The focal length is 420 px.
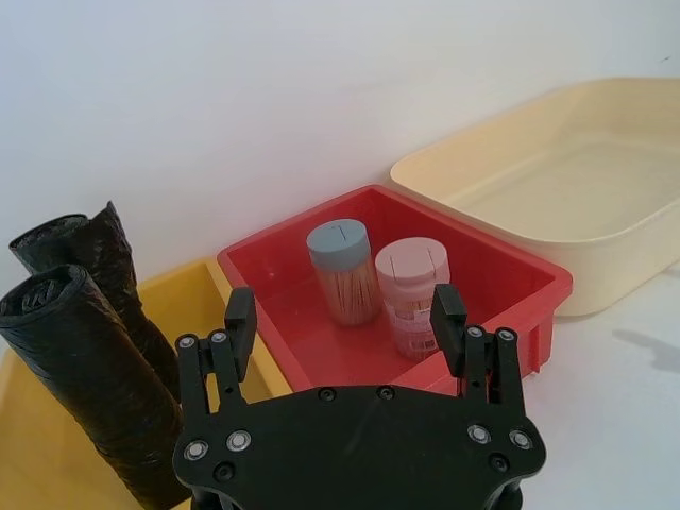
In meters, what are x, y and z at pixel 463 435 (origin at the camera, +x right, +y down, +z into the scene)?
(0.032, 0.045, 0.105)

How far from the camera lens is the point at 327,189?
45.4 centimetres

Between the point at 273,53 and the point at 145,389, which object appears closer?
the point at 145,389

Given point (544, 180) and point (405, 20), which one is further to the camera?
point (544, 180)

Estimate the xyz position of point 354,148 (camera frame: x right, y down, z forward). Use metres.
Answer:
(0.017, -0.117, 0.450)

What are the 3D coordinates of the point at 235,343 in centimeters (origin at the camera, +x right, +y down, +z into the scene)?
(-3.8, 3.2, 15.3)

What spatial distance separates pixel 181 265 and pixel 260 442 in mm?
327

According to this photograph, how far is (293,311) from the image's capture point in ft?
1.358

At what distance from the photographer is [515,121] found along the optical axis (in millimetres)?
533

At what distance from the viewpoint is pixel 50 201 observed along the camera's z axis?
332 mm

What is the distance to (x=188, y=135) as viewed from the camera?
0.366 metres

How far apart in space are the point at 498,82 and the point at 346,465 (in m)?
0.528

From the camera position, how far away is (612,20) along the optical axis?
565 millimetres

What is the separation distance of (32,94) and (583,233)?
0.496m

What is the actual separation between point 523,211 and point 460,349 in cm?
38.0

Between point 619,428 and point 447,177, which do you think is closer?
point 619,428

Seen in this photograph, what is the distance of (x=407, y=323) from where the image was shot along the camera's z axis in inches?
12.01

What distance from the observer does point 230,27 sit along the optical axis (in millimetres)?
351

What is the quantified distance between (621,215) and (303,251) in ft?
1.090

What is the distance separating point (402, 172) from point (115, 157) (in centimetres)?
28.7

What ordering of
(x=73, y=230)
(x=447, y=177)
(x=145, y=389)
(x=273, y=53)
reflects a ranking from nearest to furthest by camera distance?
(x=145, y=389)
(x=73, y=230)
(x=273, y=53)
(x=447, y=177)

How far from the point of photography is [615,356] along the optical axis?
0.294 meters

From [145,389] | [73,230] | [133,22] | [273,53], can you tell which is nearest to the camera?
[145,389]
